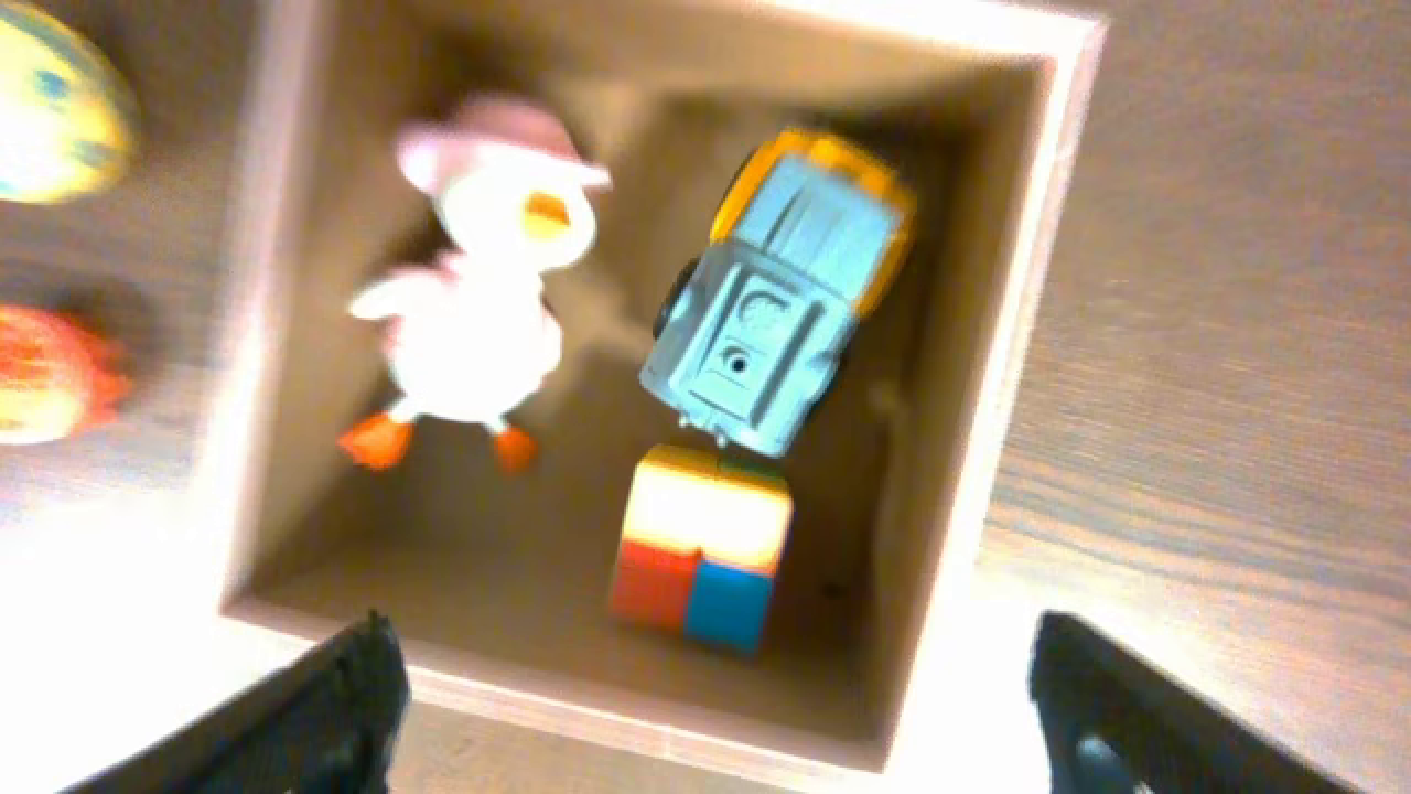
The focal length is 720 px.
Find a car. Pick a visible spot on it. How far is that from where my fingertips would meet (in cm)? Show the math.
Where the fingertips would meet: pixel (697, 657), depth: about 9.5 cm
Car: pixel (777, 294), depth: about 19.8 cm
Ahead = object depth - fingertip depth = 19.8 - 9.5 = 10.3 cm
Right of the fingertips: about 2.2 cm
Down from the fingertips: about -6.2 cm
Straight-line distance = sqrt(ahead^2 + right^2 + down^2) = sqrt(10.3^2 + 2.2^2 + (-6.2)^2) = 12.2 cm
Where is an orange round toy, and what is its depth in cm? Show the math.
Pixel: (60, 389)
Edge pixels: (63, 318), (63, 437)
Span in the image = 437 - 318 = 119 px
Physical span: about 4.7 cm
Distance from the camera = focal length * physical span / span in the image = 720 * 4.7 / 119 = 28.4 cm
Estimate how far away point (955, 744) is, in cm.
27.9
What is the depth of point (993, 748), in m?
0.278
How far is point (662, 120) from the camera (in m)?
0.268
